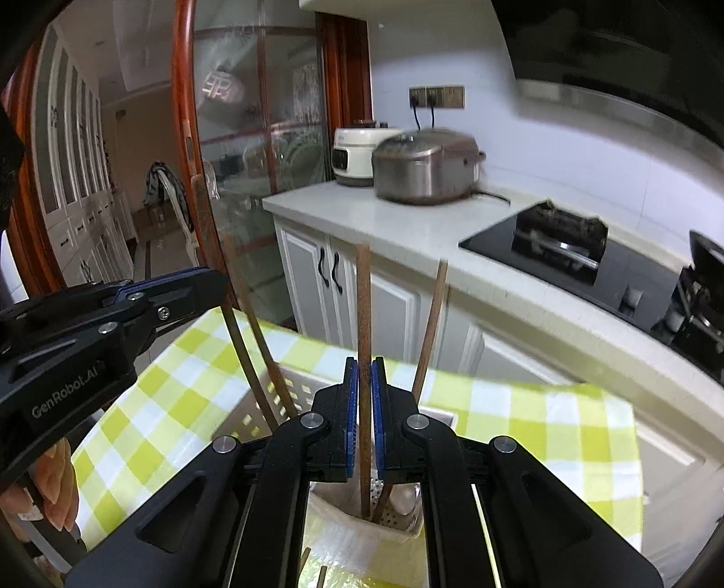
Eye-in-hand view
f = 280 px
Distance, the spot at [308, 308] to the spot at [237, 164] in mm? Format: JSON
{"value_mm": 671}
Estimate depth: the spot at [237, 164]. Report lengths in mm. Format: JSON
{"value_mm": 966}
What depth would a depth sensor at the camera report for the spot at [170, 263] in mm? Format: JSON
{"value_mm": 2621}
Quick one: depth of the spot at [497, 362] in mm? Format: JSON
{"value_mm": 479}
i need the depth for the spot at [562, 298]
Report lengths in mm. Format: JSON
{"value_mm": 351}
Out of the spot at [326, 478] and the spot at [308, 308], which one is the farther away? Format: JSON
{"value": "spot at [308, 308]"}
Depth reading at the spot at [367, 226] in mm? Format: JSON
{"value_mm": 621}
Estimate the real-world distance between the spot at [170, 263] and the spot at [367, 226]. Report lengths in mm. Format: JSON
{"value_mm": 2993}
